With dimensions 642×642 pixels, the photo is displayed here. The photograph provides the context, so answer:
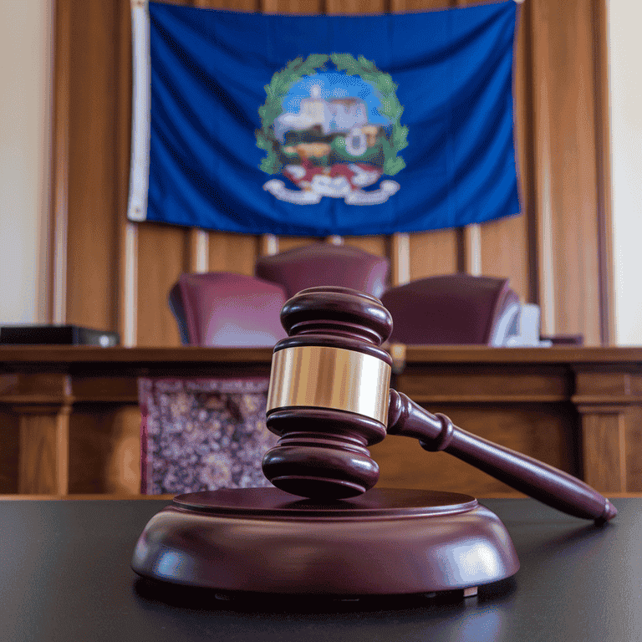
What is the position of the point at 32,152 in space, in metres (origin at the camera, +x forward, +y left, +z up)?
(3.87, 1.63, 0.95)

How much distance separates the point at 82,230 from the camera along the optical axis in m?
3.86

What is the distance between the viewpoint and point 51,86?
3.92m

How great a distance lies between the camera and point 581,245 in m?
3.95

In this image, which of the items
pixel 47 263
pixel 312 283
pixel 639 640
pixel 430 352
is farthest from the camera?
pixel 47 263

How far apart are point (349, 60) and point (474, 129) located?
81cm

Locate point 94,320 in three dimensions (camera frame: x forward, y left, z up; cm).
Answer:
(383, 127, 0)

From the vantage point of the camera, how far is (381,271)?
9.75 feet

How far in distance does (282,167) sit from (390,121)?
67cm

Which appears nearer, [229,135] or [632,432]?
[632,432]

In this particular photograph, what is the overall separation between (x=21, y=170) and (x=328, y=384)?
3.99m

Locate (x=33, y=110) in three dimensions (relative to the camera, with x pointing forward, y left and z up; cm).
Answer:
(389, 164, 119)

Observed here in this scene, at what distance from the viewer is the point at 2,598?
29 cm

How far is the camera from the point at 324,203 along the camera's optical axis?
3.85 meters

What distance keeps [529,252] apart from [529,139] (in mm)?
663

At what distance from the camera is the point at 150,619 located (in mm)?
262

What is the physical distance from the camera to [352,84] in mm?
3885

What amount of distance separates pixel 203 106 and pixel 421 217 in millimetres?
1366

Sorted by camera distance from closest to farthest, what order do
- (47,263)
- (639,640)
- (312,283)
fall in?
(639,640) < (312,283) < (47,263)

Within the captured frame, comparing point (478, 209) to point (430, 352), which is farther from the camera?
point (478, 209)

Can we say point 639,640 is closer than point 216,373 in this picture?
Yes

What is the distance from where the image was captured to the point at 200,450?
1.58 metres

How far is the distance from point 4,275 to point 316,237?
68.5 inches
